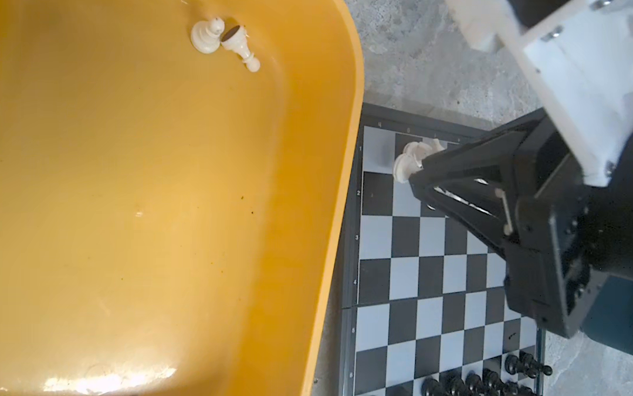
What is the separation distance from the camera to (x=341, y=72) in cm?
20.5

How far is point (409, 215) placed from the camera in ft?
0.925

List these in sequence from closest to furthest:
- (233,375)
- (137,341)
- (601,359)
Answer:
(137,341), (233,375), (601,359)

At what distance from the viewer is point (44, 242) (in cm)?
18.2

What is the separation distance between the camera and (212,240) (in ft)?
0.738

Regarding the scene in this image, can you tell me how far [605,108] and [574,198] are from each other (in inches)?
1.26

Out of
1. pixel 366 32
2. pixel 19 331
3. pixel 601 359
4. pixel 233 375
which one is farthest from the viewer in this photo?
pixel 601 359

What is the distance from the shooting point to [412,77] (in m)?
0.311

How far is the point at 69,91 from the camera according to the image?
18.5 cm

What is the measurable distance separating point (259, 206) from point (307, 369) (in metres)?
0.093

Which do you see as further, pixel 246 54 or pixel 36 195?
pixel 246 54

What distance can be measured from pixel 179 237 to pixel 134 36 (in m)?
0.099

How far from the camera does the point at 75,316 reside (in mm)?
190

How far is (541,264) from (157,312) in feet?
0.600

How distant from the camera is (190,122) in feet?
0.710

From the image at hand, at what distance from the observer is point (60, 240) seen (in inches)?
7.31

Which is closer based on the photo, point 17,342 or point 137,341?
point 17,342

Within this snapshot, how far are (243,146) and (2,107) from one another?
11.1 centimetres

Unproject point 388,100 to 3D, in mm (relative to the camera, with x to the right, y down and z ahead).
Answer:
(55, -69, 298)

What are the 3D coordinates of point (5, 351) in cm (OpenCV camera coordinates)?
(-13.7, 6.3, 17.6)

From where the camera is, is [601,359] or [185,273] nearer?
[185,273]

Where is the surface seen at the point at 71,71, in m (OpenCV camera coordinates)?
(-0.115, -0.056, 0.186)

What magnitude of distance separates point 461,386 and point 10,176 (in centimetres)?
31.7
